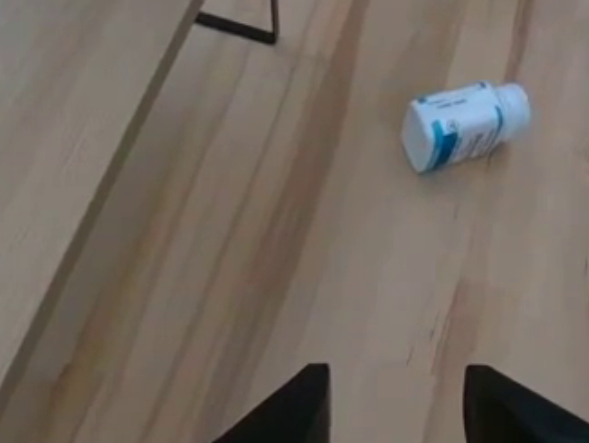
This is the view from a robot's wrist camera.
How long is the white-capped white bottle at pixel (x=463, y=120) at its longest point? In cm, please.
Answer: 9.0 centimeters.
Let me know the depth of the white-capped white bottle at pixel (x=463, y=120). In cm, please.
Answer: 39.2 centimeters.
Compared to 8 centimeters, is the white-capped white bottle at pixel (x=463, y=120) wider?
Answer: No.
